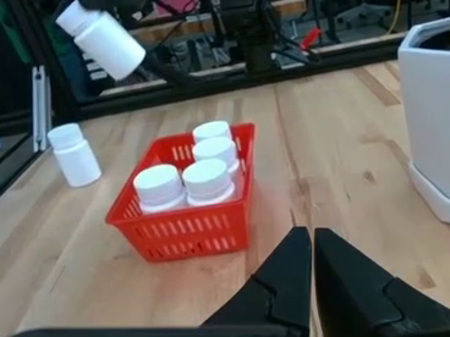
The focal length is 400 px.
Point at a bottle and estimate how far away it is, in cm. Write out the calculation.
Position in the image: (72, 152)
Endpoints: (61, 126), (87, 184)
Span in pixels = √((87 - 61)² + (184 - 126)²) = 64 px
Physical span ≈ 7.6 cm
Distance from the camera = focal length · physical span / span in pixels = 400 · 7.6 / 64 = 47.5 cm
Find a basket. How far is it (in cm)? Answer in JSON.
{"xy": [203, 231], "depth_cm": 31.6}
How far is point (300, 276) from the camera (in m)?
0.075
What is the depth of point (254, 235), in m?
0.353
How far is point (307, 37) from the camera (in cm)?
71.5
